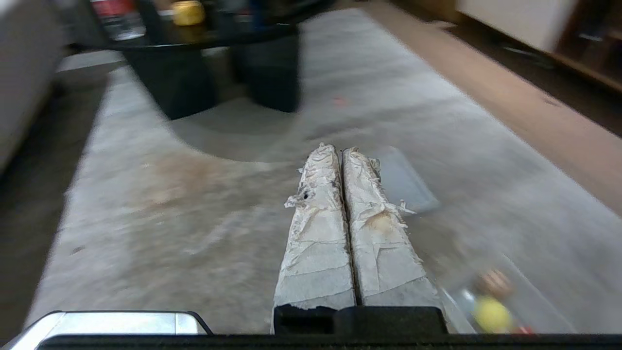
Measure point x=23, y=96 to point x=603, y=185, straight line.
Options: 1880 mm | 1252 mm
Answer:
1880 mm
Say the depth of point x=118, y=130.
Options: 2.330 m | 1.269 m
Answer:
1.269 m
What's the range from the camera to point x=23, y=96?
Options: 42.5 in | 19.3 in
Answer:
42.5 in
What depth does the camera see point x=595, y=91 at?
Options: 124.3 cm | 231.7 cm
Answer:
124.3 cm
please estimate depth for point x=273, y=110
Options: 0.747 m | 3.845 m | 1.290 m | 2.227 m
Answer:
1.290 m
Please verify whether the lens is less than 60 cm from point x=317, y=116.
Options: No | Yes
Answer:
No
